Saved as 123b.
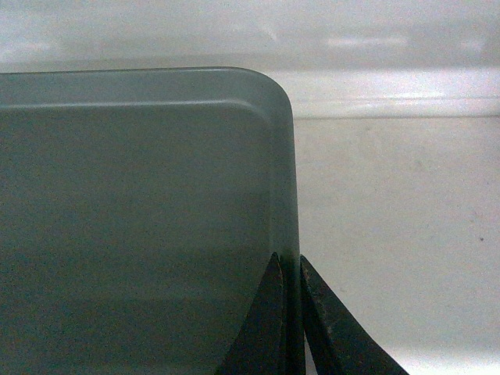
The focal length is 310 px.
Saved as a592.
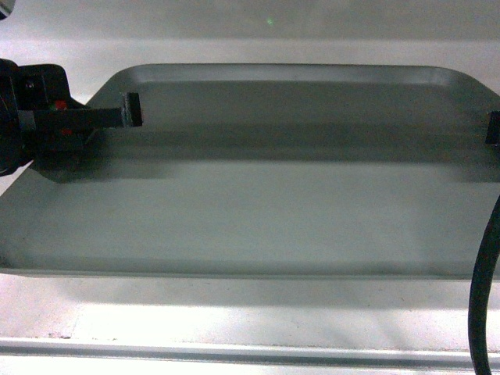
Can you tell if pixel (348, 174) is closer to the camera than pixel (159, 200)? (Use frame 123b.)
No.
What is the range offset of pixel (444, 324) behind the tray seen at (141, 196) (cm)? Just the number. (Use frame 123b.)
4.9
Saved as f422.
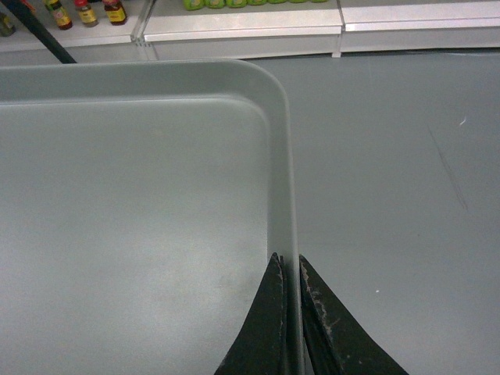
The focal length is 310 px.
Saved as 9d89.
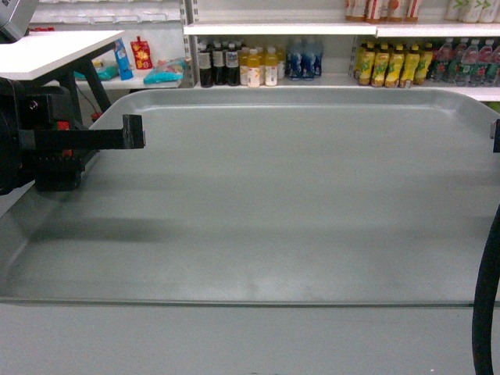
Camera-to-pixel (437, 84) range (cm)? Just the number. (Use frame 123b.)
27.9
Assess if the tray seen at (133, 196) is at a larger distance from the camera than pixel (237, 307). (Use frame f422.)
Yes.
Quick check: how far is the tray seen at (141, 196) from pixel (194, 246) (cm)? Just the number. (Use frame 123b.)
3.4
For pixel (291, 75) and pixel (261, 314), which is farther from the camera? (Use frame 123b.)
pixel (291, 75)
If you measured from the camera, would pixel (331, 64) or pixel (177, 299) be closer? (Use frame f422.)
pixel (177, 299)
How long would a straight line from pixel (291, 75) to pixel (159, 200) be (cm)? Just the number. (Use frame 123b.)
20.0
